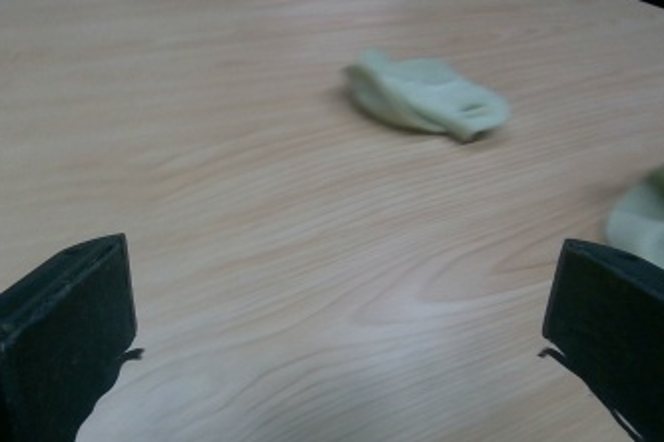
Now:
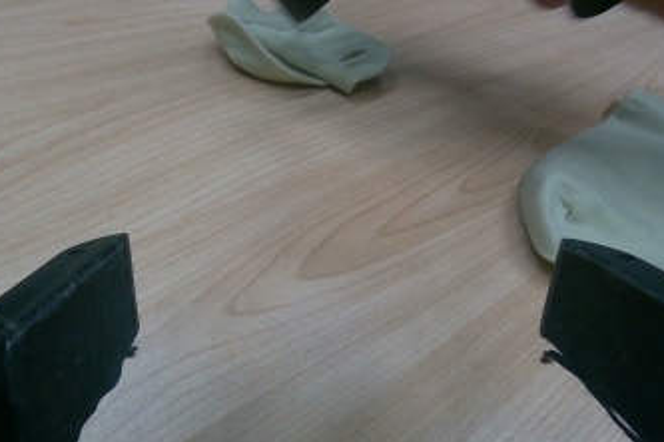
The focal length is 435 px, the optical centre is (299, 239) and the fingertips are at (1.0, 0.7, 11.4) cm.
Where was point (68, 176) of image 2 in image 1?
[221, 189]
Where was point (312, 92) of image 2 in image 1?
[429, 138]
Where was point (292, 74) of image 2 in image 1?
[414, 119]
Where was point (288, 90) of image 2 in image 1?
[407, 134]
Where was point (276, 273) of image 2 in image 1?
[399, 292]
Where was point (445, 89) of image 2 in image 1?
[560, 144]
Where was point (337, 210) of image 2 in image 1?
[456, 243]
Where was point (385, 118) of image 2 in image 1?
[501, 167]
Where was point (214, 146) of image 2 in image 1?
[344, 176]
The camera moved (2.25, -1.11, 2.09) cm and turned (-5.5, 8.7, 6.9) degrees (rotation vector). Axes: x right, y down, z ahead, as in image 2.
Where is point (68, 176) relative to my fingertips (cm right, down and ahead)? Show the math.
Same point in image 1: (221, 189)
Lens distortion: small
Without the rotation = (221, 189) rotated by (5.5, -8.7, -6.9) degrees = (140, 158)
Shift in x = 140 - 68 = 72 px
Pixels from centre = 140 - 299 = -159 px
Depth = (focal length · move right - pixels from centre · move ahead) / shift = (435 · 2.25 - (-159) · 2.09) / 72 = (978.75 - (-332.31)) / 72 = 1311.06 / 72 = 18.2 cm
Right of the camera = (x - centre x) · depth / focal length = (68 - 299) · 18.2 / 435 = -9.7 cm
Down from the camera = (y - centre y) · depth / focal length = (176 - 239) · 18.2 / 435 = -2.6 cm
Offset = (right, down, depth) - fingertips = (-9.7, -2.6, 18.2) - (1.0, 0.7, 11.4) = (-10.7, -3.3, 6.8) cm
Between the fingers? no
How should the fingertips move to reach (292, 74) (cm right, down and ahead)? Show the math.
Same point in image 1: (414, 119)
Lens distortion: small
Without the rotation = (414, 119) rotated by (5.5, -8.7, -6.9) degrees = (331, 67)
Shift in x = 331 - 292 = 39 px
Pixels from centre = 331 - 299 = 32 px
Depth = (focal length · move right - pixels from centre · move ahead) / shift = (435 · 2.25 - 32 · 2.09) / 39 = (978.75 - 66.88) / 39 = 911.87 / 39 = 23.4 cm
Right of the camera = (x - centre x) · depth / focal length = (292 - 299) · 23.4 / 435 = -0.4 cm
Down from the camera = (y - centre y) · depth / focal length = (74 - 239) · 23.4 / 435 = -8.9 cm
Offset = (right, down, depth) - fingertips = (-0.4, -8.9, 23.4) - (1.0, 0.7, 11.4) = (-1.4, -9.6, 12.0) cm
Between the fingers? no
